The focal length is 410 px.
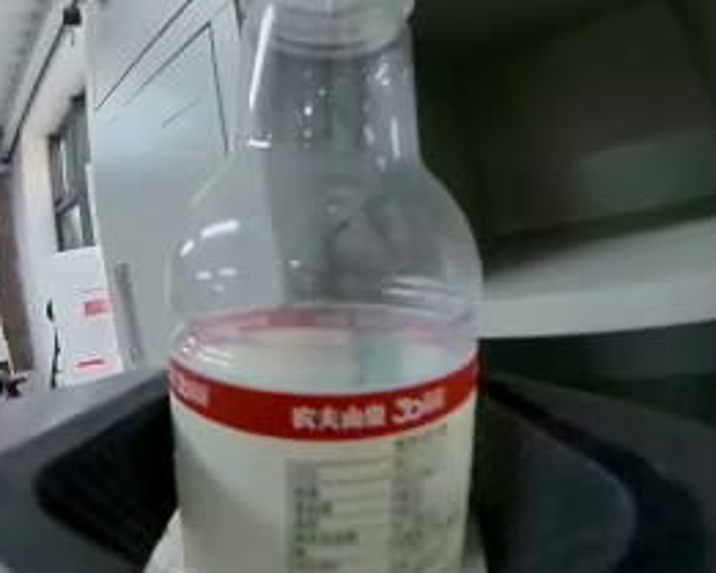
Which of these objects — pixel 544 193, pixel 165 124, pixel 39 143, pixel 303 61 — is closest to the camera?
pixel 303 61

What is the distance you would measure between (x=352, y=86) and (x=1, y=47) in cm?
350.9

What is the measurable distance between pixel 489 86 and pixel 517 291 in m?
0.399

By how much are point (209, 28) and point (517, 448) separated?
27.8 cm

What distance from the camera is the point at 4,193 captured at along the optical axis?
3.368 meters

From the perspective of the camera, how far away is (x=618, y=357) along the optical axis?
506mm

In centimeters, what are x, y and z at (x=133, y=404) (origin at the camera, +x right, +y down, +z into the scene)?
(-3.9, 2.3, 7.0)

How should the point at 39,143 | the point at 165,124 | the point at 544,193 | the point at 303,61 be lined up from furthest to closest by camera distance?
the point at 39,143
the point at 544,193
the point at 165,124
the point at 303,61

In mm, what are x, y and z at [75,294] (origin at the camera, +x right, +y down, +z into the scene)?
(-1111, 83, 1464)

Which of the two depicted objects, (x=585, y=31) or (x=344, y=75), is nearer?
(x=344, y=75)

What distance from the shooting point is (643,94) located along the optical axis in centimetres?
39.5

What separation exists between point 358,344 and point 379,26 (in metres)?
0.057

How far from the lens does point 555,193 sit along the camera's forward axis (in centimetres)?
49.8

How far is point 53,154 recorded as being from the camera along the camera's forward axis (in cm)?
311.9

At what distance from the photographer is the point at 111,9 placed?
1.065ft

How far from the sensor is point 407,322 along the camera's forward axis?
6.7cm

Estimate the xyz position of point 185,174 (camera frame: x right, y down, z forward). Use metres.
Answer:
(-0.125, -0.077, 0.275)

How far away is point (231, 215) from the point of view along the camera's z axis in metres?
0.067

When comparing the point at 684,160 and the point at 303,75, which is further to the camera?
the point at 684,160

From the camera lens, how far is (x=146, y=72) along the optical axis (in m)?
0.290

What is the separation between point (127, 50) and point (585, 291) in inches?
16.10

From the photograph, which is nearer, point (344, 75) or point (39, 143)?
point (344, 75)

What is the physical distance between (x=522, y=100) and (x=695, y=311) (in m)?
0.418
